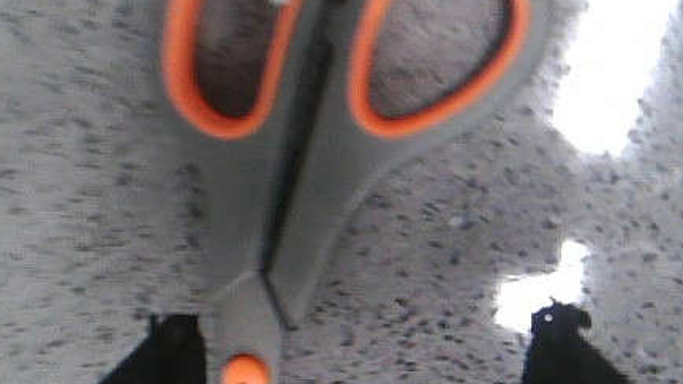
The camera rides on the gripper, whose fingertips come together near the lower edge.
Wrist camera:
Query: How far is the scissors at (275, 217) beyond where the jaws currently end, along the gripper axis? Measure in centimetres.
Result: 5.5 cm
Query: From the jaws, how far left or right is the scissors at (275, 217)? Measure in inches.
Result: left 0.7 in
